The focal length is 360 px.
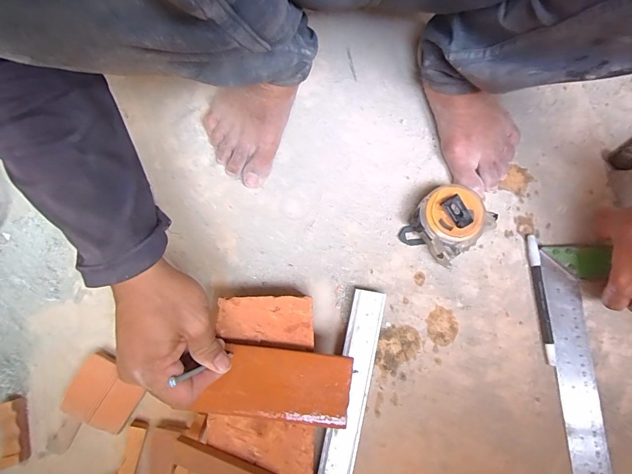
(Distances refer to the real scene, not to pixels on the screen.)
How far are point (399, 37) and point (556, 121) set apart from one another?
0.229m

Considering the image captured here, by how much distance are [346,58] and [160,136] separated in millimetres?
259

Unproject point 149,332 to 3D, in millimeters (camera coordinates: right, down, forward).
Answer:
(-120, 69, 256)

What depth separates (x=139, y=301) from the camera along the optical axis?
261 mm

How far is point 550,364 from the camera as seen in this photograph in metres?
0.387

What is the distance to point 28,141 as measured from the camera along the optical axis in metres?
0.230

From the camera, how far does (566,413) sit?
1.242 feet

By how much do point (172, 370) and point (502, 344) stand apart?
340 mm

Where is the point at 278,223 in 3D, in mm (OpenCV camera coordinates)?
(-44, -16, 424)

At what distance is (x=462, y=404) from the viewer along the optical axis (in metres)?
0.383

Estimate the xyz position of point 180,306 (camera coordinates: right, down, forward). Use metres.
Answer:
(-0.101, 0.052, 0.267)

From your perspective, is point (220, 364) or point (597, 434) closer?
point (220, 364)

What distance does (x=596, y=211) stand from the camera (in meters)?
0.422

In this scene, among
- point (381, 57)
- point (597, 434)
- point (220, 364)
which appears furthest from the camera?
point (381, 57)

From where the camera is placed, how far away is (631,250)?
325 millimetres

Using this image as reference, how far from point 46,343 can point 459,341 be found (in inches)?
17.87

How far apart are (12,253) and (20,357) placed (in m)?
0.117

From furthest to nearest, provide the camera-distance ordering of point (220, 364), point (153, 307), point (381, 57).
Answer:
1. point (381, 57)
2. point (220, 364)
3. point (153, 307)

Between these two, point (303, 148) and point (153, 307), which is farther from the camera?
point (303, 148)

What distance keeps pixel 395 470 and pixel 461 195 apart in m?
0.297

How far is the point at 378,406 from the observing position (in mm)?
382

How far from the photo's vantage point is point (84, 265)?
0.261 m
